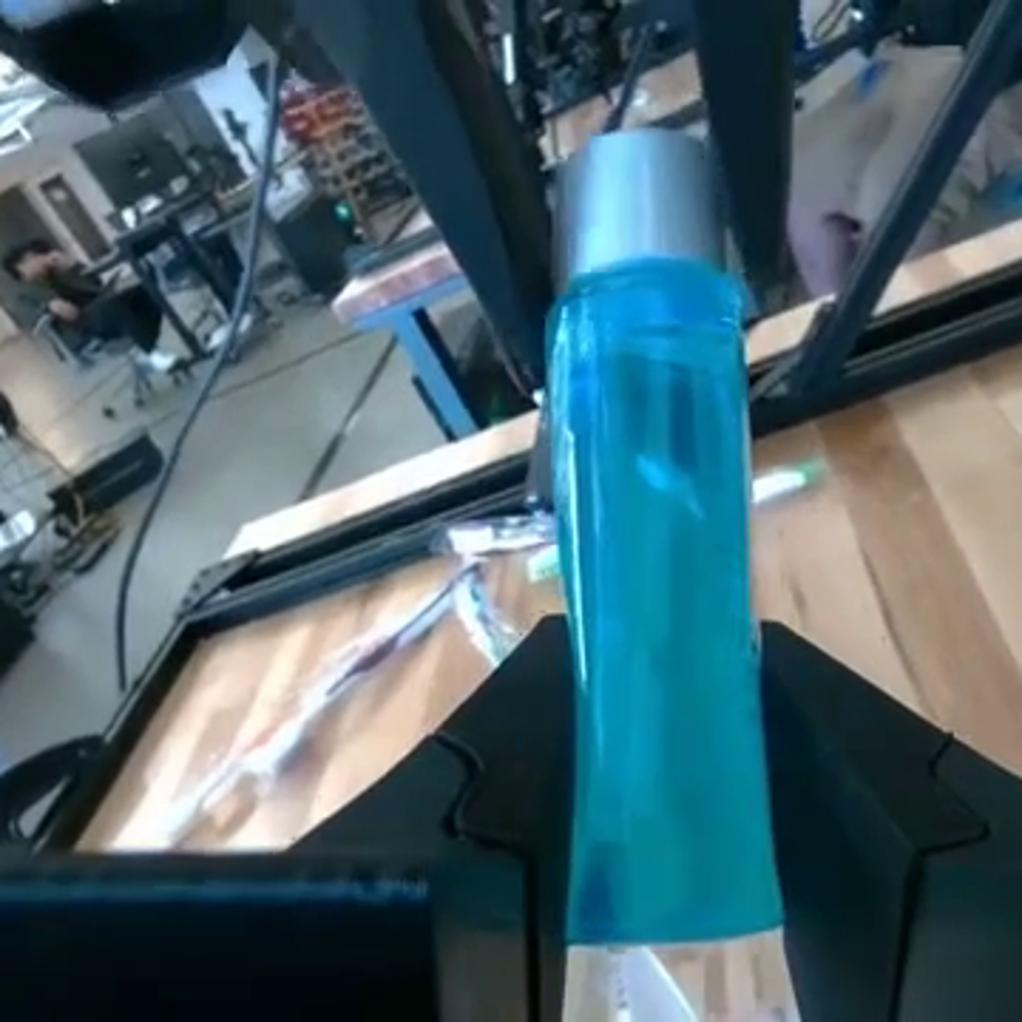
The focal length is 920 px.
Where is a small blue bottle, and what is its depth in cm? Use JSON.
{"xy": [671, 881], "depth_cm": 8.3}
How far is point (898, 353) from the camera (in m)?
0.604
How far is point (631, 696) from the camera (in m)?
0.089
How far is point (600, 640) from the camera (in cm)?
9.2
